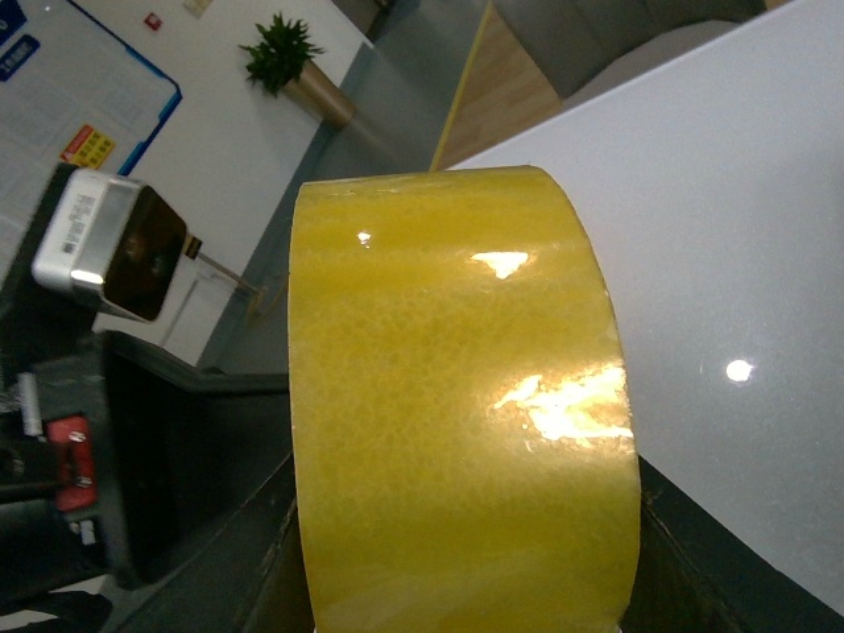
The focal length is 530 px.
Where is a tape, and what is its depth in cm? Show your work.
Location: (467, 475)
Edges: (293, 416), (625, 395)
Size in the image = sqrt((625 - 293)**2 + (416 - 395)**2) = 333 px
Real size ~ 4.5 cm
Distance = focal length * real size / size in the image = 530 * 4.5 / 333 = 7.2 cm
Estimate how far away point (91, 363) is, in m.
0.111
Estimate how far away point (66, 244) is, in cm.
13.2
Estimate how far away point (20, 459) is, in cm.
10.2
